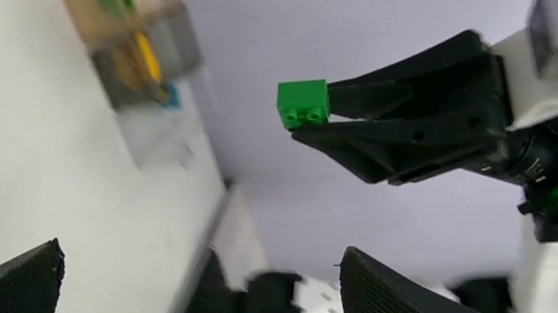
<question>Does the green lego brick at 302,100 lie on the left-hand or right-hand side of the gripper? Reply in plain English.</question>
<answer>The side of the gripper that the green lego brick at 302,100 is on is the right.</answer>
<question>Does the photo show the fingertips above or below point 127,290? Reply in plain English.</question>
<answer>The fingertips appear above point 127,290 in the photo.</answer>
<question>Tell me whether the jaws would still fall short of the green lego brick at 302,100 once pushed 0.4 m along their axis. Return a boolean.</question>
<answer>false</answer>
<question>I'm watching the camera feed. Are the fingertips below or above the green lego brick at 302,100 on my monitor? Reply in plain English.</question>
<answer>In the image, the fingertips are below the green lego brick at 302,100.</answer>
